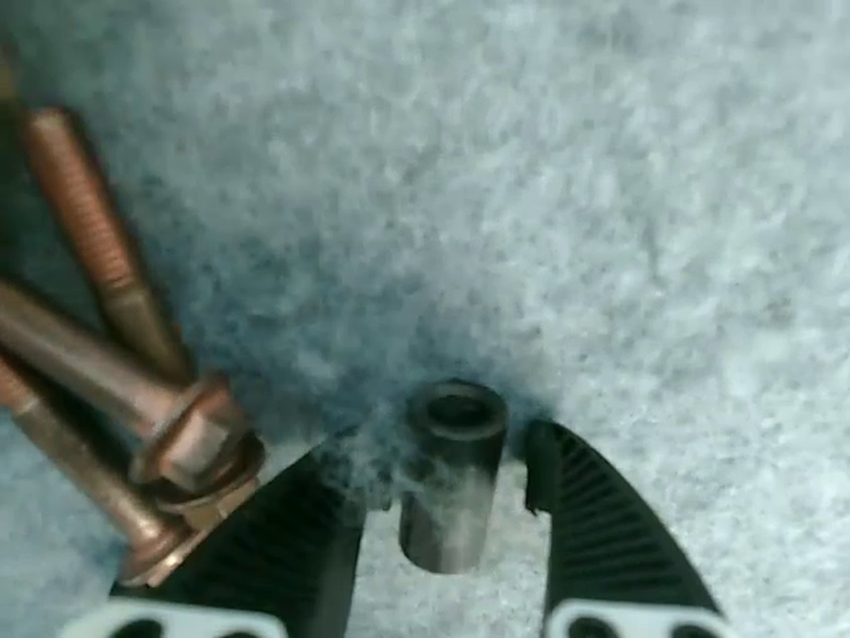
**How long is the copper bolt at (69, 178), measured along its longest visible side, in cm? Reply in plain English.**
The physical length of the copper bolt at (69, 178) comes to roughly 4.4 centimetres.

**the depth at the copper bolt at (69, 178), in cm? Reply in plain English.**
Seen from the camera, the copper bolt at (69, 178) lies at a depth of 9.0 centimetres.

